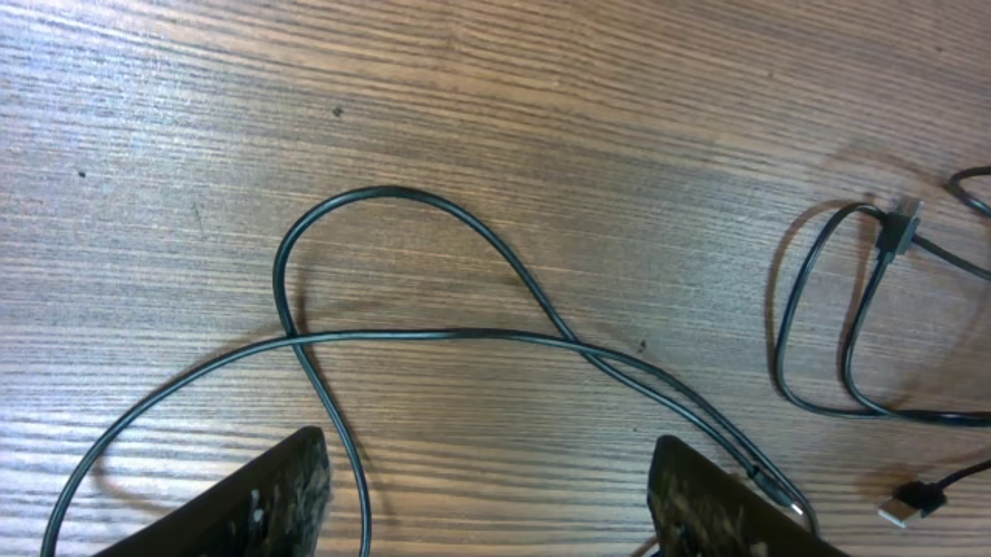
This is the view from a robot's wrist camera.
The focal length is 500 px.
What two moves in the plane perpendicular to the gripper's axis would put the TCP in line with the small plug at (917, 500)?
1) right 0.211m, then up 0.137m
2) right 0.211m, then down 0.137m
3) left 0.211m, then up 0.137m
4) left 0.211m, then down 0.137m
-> 2
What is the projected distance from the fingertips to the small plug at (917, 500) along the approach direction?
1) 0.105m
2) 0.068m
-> 1
